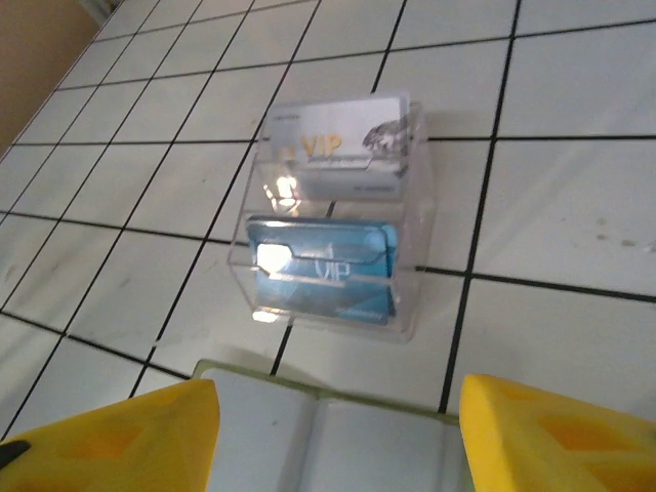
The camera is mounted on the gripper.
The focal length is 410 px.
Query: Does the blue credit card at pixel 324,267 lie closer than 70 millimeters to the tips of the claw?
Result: No.
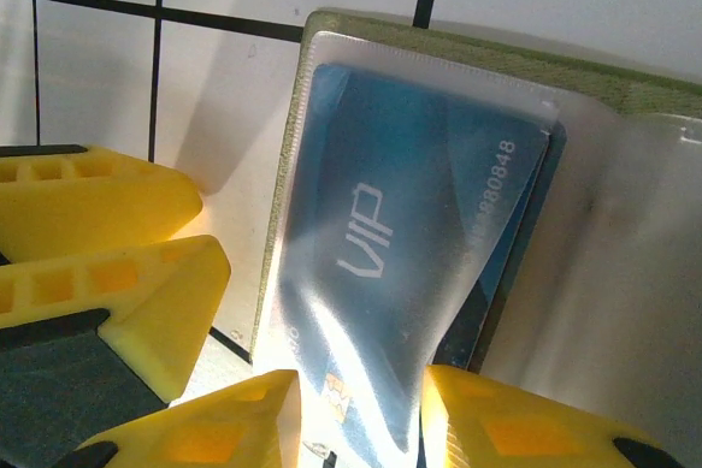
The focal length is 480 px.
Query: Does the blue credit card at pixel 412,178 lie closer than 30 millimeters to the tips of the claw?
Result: No.
